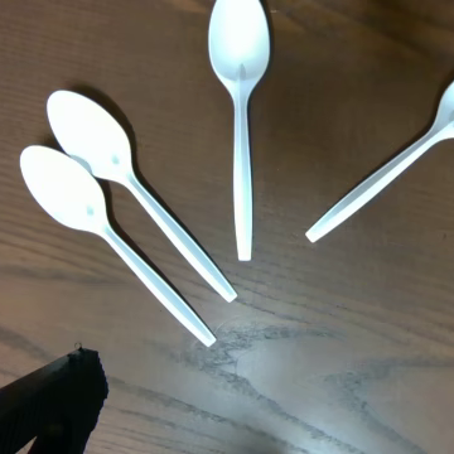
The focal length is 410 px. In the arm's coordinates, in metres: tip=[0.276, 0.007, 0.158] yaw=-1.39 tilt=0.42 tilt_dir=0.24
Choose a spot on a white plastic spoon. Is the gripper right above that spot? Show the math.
White plastic spoon: pixel (237, 30)
Spot straight below the gripper: (294, 271)
Gap right in the picture ≈ -0.036 m
Gap up in the picture ≈ 0.148 m
Picture right, in the arm's axes = (cos(yaw), sin(yaw)) = (cos(-1.39), sin(-1.39)) = (0.180, -0.984)
Picture up, in the arm's axes = (-sin(yaw), cos(yaw)) = (0.984, 0.180)
Move = gap right × picture right + gap up × picture up = -0.036 × (0.180, -0.984) + 0.148 × (0.984, 0.180) = (0.139, 0.062) m
Target = tip + move = (0.276, 0.007) + (0.139, 0.062) = (0.415, 0.069) m
Distance to move = √(0.139² + 0.062²) = 0.152 m
Lined up (within 0.02 m)? 0.152 ≥ 0.02, so no
